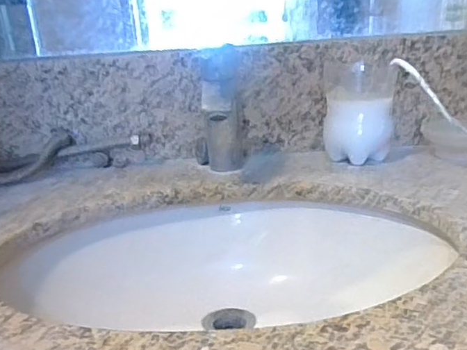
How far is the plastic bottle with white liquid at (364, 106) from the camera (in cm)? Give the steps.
Edges: (359, 59), (359, 166)
True span ≈ 14.7 cm
Span in pixels = 166 - 59 = 107 px
Focal length ≈ 510 px
Distance from the camera = focal length × true span / span in pixels = 510 × 14.7 / 107 = 70.1 cm
